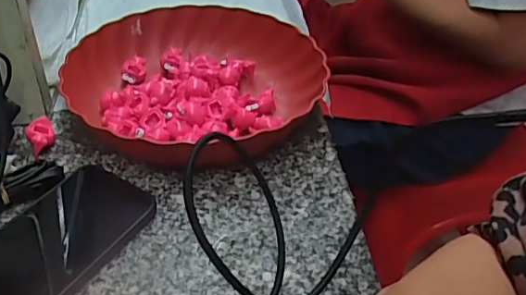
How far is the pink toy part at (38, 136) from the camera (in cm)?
48.8
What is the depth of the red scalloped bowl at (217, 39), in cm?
53.0
